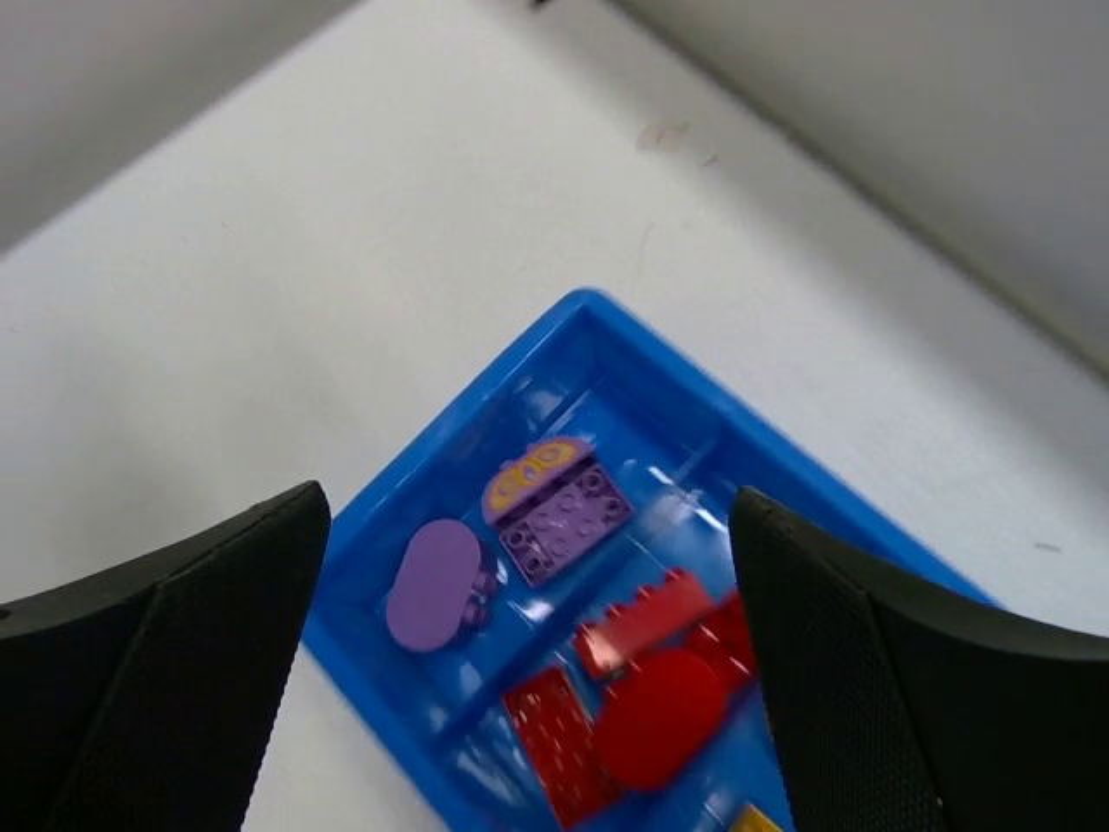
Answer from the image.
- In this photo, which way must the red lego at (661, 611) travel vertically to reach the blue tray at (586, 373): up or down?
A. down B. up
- B
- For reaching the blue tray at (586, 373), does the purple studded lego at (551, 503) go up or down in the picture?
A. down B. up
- B
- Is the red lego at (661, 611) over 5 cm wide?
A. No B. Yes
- A
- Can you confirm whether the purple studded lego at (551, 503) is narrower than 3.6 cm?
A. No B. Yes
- A
